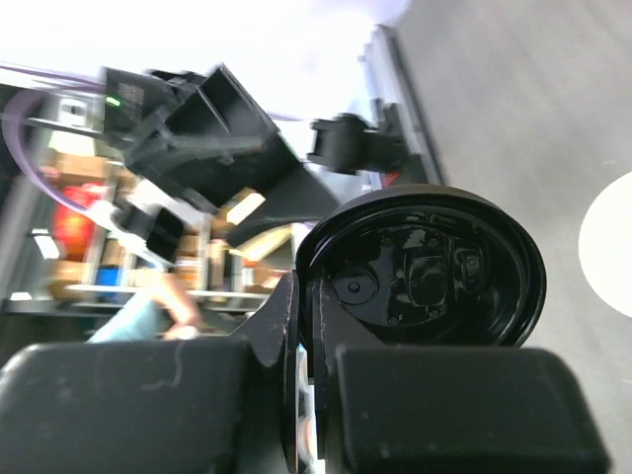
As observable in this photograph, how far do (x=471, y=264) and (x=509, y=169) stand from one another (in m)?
0.319

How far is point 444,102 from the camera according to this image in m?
0.540

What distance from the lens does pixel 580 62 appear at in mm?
354

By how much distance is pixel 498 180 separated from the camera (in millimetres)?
435

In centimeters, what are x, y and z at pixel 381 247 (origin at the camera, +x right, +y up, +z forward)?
(2.4, -0.4, 14.7)

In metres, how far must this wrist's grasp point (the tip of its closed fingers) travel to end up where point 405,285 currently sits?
0.038

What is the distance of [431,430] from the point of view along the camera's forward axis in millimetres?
30

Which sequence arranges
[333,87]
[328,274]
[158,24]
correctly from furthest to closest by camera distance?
1. [333,87]
2. [158,24]
3. [328,274]

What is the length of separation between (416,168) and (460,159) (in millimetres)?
93

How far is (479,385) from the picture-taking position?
3.2cm

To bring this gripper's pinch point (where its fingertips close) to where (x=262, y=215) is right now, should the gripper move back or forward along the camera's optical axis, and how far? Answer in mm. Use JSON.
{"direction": "forward", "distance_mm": 174}

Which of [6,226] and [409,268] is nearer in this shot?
[409,268]

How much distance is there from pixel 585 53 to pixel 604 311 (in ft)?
0.760

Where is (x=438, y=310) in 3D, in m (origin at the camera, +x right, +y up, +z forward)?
(0.050, -0.031, 0.159)

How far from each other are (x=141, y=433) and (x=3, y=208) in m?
4.724

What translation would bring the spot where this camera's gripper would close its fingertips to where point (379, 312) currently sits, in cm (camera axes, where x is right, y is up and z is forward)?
(2.8, -1.3, 0.9)

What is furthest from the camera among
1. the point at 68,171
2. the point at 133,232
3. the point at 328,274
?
the point at 68,171

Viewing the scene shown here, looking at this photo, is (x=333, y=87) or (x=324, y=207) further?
(x=333, y=87)

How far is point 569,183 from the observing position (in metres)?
0.354

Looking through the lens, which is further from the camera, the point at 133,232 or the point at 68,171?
the point at 68,171

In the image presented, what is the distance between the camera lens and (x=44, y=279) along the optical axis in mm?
3731

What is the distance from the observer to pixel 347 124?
566 mm

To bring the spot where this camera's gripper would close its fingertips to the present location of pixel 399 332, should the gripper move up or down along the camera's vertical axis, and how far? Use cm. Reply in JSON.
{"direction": "down", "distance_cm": 2.2}

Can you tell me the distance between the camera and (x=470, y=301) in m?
0.158

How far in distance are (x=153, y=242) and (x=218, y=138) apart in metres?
0.119

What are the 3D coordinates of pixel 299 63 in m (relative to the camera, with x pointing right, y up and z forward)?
(-0.038, 0.367, 0.818)

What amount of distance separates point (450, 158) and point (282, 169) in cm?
28.6
